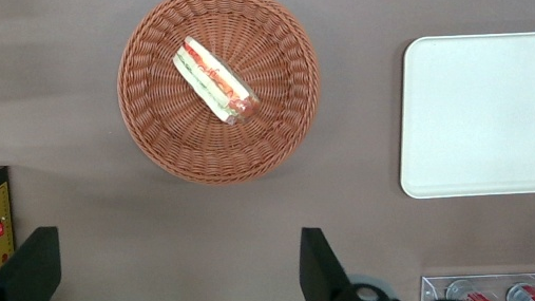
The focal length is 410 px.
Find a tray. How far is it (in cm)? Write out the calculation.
Pixel: (475, 138)
Edges: (474, 35), (474, 194)
Apparent size = 194 - 35 = 159 px
Actual size ≈ 25.4 cm
Depth = focal length × actual size / apparent size = 410 × 25.4 / 159 = 65.5 cm
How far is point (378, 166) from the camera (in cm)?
64.8
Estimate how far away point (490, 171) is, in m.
0.650
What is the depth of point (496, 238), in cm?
67.1
